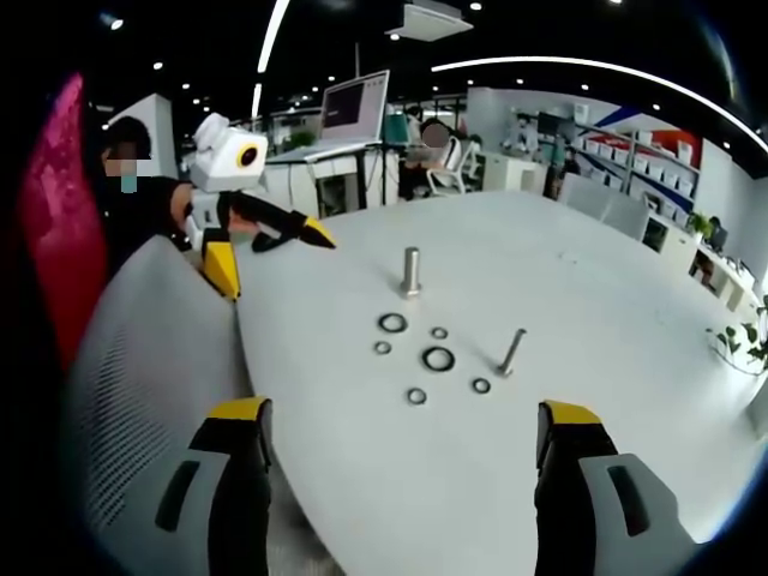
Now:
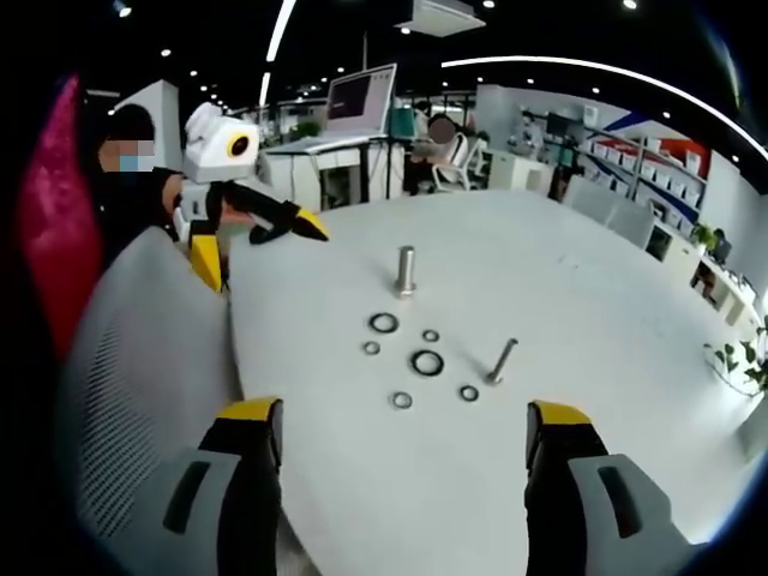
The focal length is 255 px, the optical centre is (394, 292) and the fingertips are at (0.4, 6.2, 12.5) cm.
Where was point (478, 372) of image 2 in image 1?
[488, 365]
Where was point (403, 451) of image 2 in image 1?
[420, 446]
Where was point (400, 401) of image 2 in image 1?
[415, 397]
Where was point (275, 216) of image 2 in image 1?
[282, 225]
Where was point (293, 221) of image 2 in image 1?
[300, 229]
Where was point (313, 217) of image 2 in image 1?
[319, 225]
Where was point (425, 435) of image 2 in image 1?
[440, 428]
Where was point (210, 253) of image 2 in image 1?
[226, 260]
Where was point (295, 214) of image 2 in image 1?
[303, 222]
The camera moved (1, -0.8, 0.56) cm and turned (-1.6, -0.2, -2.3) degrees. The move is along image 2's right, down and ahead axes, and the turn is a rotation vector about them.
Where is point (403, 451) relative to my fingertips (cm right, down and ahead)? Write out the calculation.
Same point in image 1: (420, 446)
Lens distortion: too large to triangulate
Depth by eye ≈ 17.4 cm
Right of the camera ≈ 0.8 cm
Down from the camera ≈ 12.6 cm
From the fingertips = (right, down, depth) - fingertips = (0.8, 12.6, 17.4) - (0.4, 6.2, 12.5) = (0.4, 6.4, 4.9) cm
Between the fingers? no
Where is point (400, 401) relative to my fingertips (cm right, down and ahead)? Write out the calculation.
Same point in image 1: (415, 397)
Lens distortion: small
Corrected for the turn = (415, 397) rotated by (1.6, 0.2, 2.3) degrees = (412, 390)
Parallax in x = 412 - 400 = 12 px
Pixels from centre = 412 - 394 = 18 px
Depth = (focal length * move right - pixels from centre * move ahead) / parallax = (255 * 1 - 18 * 0.56) / 12 = (255 - 10.08) / 12 = 244.92 / 12 = 20.4 cm
Right of the camera ≈ 0.6 cm
Down from the camera ≈ 9.3 cm
From the fingertips = (right, down, depth) - fingertips = (0.6, 9.3, 20.4) - (0.4, 6.2, 12.5) = (0.2, 3.1, 7.9) cm
Between the fingers? no
